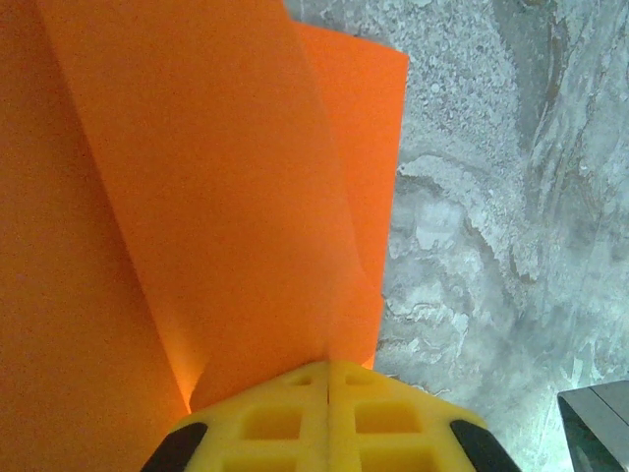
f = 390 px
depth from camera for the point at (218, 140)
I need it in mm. 63
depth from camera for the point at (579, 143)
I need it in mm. 179
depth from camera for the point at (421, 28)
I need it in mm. 92
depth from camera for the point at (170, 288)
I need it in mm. 64
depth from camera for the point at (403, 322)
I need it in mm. 113
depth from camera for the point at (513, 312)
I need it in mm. 168
